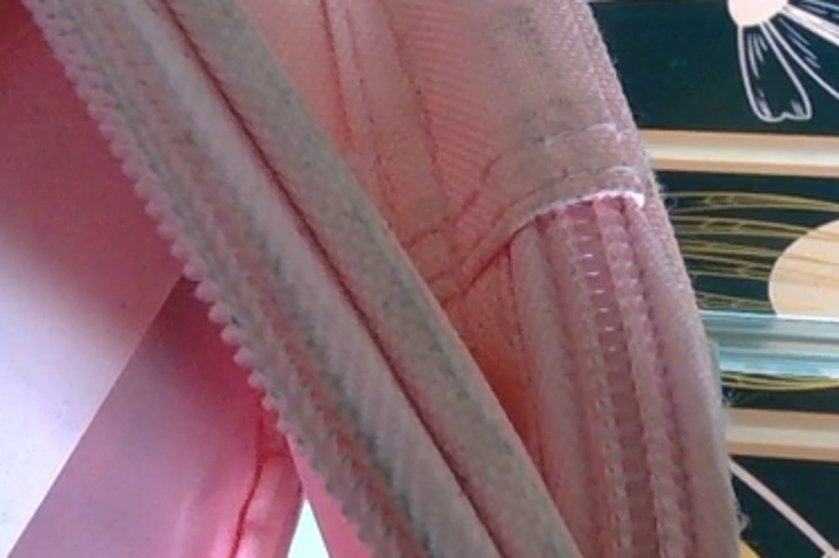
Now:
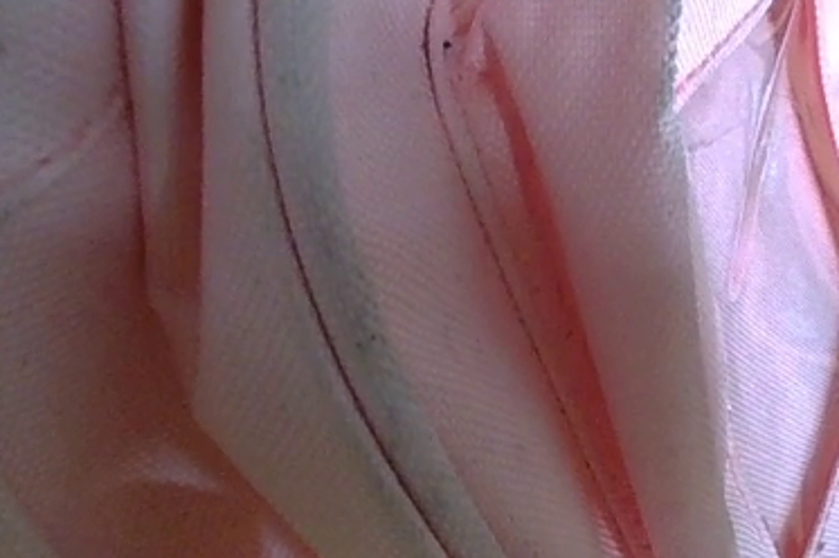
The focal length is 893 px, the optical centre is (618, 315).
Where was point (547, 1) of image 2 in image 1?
out of view
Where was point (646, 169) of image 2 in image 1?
out of view
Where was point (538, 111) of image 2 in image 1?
out of view
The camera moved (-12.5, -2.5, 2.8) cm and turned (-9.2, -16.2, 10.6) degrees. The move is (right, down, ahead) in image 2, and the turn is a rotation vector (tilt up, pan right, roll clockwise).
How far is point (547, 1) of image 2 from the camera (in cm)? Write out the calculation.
Same point in image 1: out of view, so can't triangulate
Depth ≈ 9.9 cm
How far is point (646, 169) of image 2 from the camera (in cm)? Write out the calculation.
Same point in image 1: out of view, so can't triangulate
Depth ≈ 9.7 cm
